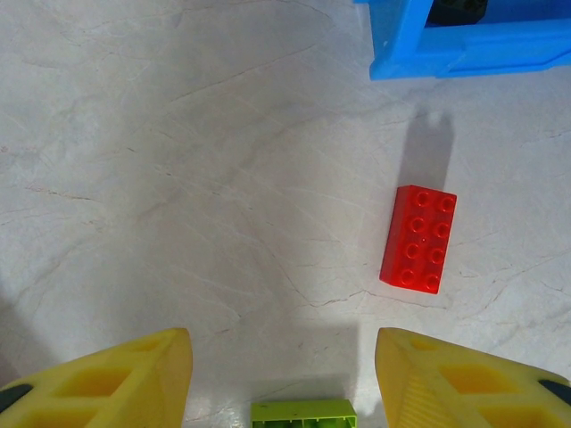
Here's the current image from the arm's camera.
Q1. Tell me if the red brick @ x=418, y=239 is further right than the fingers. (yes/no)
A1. Yes

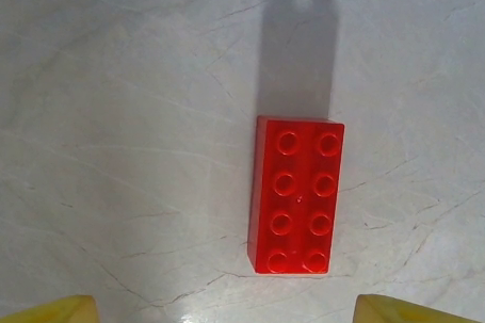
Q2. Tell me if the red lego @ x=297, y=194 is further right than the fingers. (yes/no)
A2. Yes

